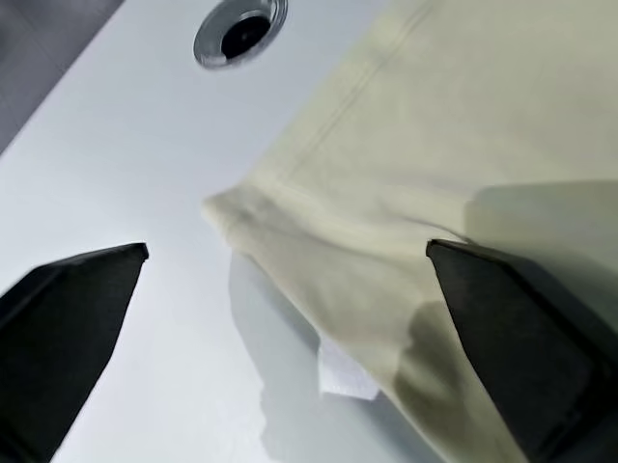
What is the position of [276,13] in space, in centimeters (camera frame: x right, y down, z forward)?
(-2.0, -14.8, 18.9)

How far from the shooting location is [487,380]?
2.87 inches

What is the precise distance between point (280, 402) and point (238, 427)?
0.80 inches

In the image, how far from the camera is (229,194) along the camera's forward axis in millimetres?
150

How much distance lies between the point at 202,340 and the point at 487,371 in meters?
0.11

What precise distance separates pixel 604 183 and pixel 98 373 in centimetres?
16.5

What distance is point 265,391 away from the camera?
114 mm

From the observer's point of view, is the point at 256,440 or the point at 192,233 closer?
the point at 256,440

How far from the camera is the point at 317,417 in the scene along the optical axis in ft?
0.34

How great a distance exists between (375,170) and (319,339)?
2.89 inches

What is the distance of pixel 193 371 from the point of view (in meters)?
0.13

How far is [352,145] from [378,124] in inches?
0.56

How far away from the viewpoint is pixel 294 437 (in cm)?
10.5

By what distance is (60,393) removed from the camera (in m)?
0.07

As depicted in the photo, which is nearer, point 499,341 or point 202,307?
point 499,341

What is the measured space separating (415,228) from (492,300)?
0.146 ft

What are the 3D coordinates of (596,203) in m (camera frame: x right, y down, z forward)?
(0.094, -0.013, 0.095)

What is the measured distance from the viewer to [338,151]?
0.14 meters

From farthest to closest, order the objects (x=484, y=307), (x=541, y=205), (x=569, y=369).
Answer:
(x=541, y=205) → (x=484, y=307) → (x=569, y=369)

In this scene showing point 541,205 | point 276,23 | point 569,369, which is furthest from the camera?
point 276,23

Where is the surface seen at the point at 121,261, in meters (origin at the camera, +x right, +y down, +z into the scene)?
(-0.057, 0.006, 0.089)

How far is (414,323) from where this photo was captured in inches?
4.00

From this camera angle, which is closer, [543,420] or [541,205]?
[543,420]
